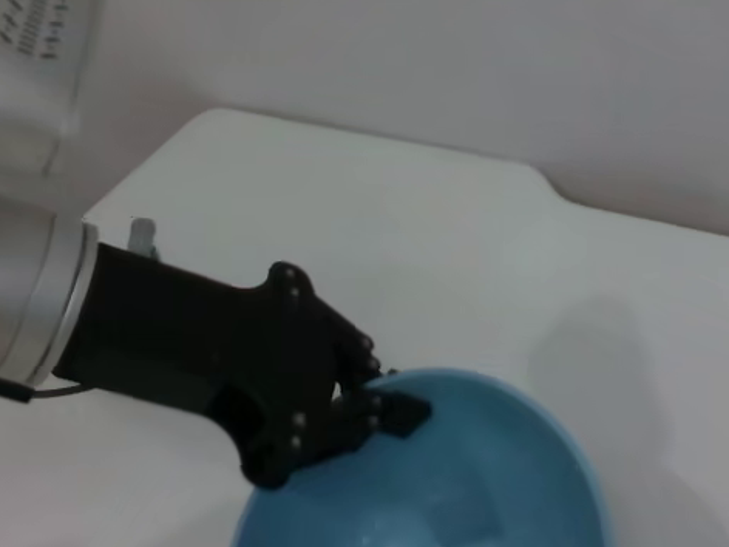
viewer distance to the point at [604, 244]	521 mm
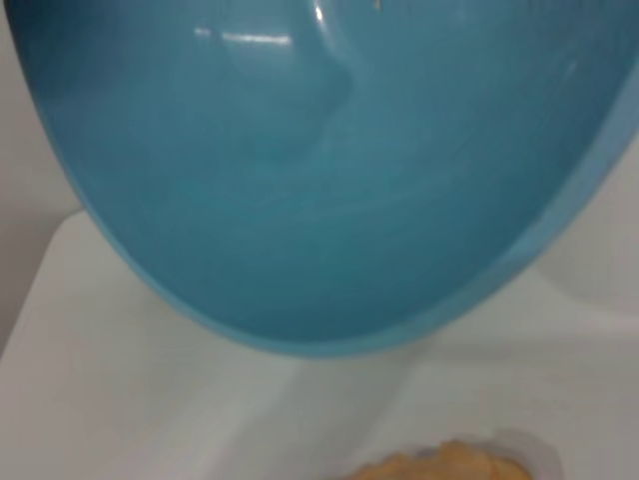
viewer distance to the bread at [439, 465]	243 mm
